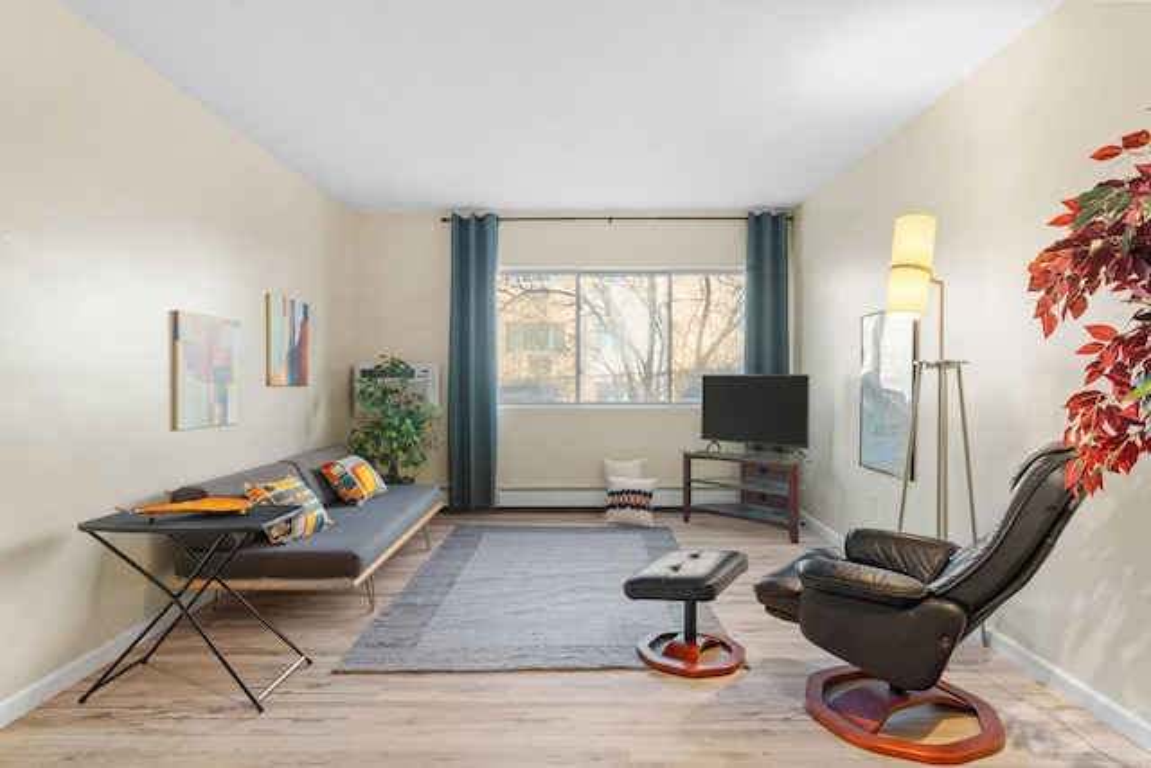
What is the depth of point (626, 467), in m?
5.883
